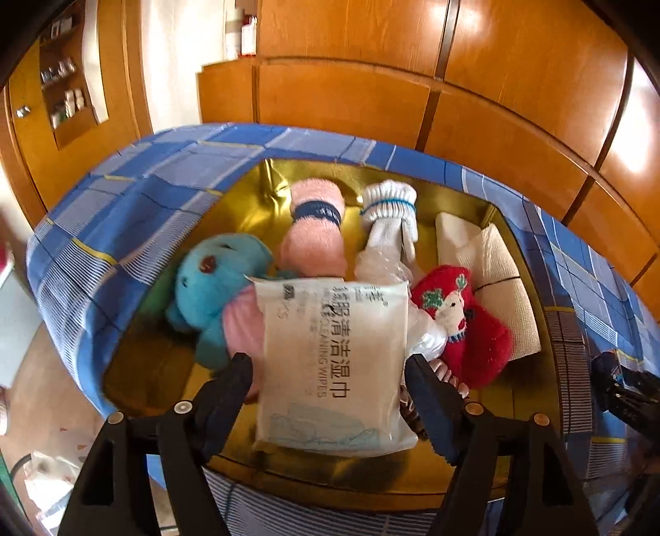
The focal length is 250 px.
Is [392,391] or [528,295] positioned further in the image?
[528,295]

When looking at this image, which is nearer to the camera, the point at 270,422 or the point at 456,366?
the point at 270,422

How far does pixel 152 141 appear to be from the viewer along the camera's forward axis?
0.449 meters

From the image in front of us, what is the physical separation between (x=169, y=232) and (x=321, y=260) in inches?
7.41

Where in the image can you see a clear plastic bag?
(383,264)

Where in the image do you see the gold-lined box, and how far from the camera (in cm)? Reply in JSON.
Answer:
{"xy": [164, 363], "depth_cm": 15.3}

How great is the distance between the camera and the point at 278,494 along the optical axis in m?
0.109

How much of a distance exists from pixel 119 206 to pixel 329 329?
36.1cm

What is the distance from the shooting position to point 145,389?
0.426ft

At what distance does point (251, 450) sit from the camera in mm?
127

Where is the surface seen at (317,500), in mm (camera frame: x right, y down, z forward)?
(-6, 124, 109)

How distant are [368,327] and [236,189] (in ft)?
0.601

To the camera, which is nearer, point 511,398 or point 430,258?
point 511,398

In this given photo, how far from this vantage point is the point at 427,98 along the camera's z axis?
1.131 feet

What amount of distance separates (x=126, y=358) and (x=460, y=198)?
32.7 centimetres

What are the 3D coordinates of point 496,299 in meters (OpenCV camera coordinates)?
(0.127, 0.009, 0.161)

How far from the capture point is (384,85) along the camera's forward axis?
1.169 ft

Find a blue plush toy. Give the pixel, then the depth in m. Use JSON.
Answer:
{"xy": [215, 280], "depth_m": 0.132}

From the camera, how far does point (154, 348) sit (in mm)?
141

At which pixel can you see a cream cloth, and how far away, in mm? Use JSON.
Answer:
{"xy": [503, 280], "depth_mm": 159}

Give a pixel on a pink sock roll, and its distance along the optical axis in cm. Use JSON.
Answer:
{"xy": [313, 230], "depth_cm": 18.7}

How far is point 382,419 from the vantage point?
99 mm
